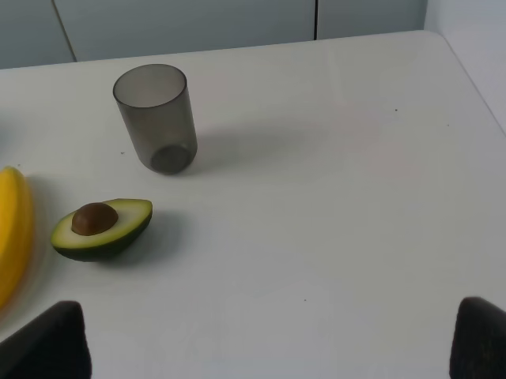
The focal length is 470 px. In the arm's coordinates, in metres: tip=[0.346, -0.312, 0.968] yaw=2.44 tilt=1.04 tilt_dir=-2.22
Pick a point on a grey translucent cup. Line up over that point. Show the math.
Grey translucent cup: at (156, 118)
Spot straight below the gripper: below the picture
Gap right in the picture ~ -0.106 m
Gap up in the picture ~ 0.270 m
Picture right, in the arm's axes = (cos(yaw), sin(yaw)) = (cos(2.44), sin(2.44)) = (-0.764, 0.645)
Picture up, in the arm's axes = (-sin(yaw), cos(yaw)) = (-0.645, -0.764)
Move = gap right * picture right + gap up * picture up = -0.106 * (-0.764, 0.645) + 0.270 * (-0.645, -0.764) = (-0.093, -0.275) m
New position = tip + move = (0.346, -0.312) + (-0.093, -0.275) = (0.253, -0.587) m
Distance to move = sqrt((-0.093)**2 + (-0.275)**2) = 0.290 m
Lined up to begin with (within 0.02 m)? 0.290 >= 0.02, so no
